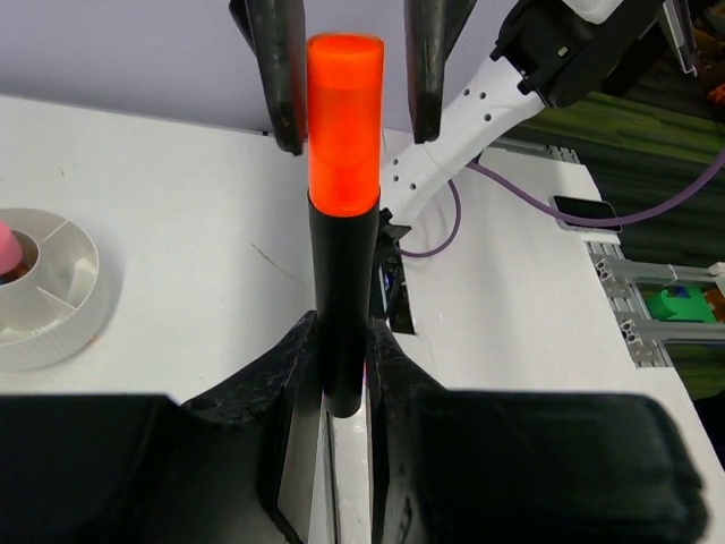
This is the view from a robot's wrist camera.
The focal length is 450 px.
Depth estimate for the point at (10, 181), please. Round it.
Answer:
about 55 cm
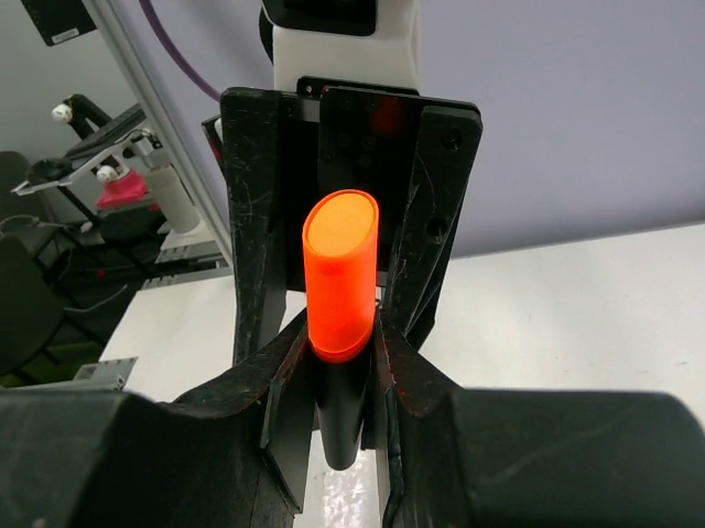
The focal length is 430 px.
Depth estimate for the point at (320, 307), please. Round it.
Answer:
about 10 cm
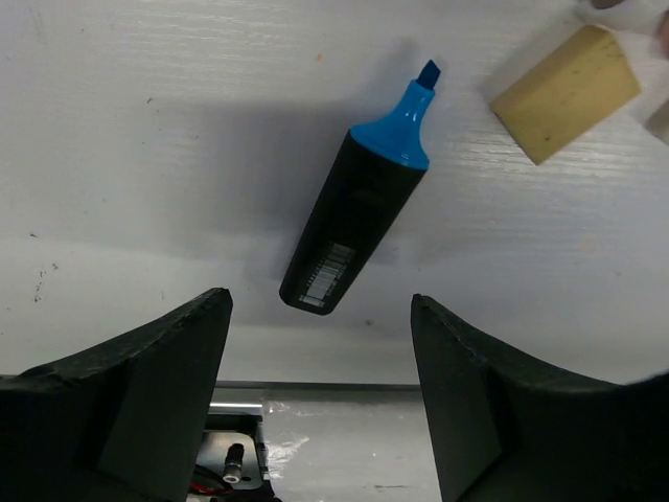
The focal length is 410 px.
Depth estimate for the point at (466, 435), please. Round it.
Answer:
about 9 cm
